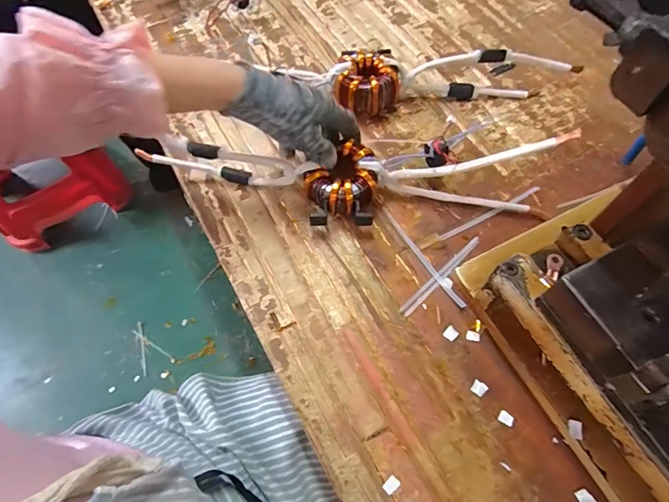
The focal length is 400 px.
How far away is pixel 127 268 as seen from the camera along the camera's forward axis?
1181 millimetres

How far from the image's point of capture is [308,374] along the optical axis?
0.355 meters

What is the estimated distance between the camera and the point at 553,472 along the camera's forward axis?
316 millimetres

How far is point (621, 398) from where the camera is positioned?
0.832ft

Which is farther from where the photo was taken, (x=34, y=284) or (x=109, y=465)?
(x=34, y=284)

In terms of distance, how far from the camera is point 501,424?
1.093ft

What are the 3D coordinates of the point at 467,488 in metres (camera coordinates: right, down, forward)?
(0.104, 0.187, 0.313)

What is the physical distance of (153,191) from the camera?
4.333 ft

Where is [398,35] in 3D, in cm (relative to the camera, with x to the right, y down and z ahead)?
(9.0, -30.3, 56.1)

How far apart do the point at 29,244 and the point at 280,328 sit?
1.136m

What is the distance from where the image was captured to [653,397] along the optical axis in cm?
23.1

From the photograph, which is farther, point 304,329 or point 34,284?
point 34,284

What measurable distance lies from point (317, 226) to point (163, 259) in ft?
2.994

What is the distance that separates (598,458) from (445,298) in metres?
0.168

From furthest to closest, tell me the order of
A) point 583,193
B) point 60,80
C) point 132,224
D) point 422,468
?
point 132,224 > point 583,193 > point 422,468 > point 60,80

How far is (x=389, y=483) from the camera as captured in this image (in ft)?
1.034

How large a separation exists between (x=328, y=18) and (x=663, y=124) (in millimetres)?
494

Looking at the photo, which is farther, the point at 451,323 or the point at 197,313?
the point at 197,313

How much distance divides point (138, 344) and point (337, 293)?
881mm

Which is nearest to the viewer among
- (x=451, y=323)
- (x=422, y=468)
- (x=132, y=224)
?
(x=422, y=468)

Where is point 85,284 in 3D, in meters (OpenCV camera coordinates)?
(-0.725, 0.097, 1.154)

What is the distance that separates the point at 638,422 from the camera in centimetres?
24.8

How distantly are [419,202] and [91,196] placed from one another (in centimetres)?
106.3
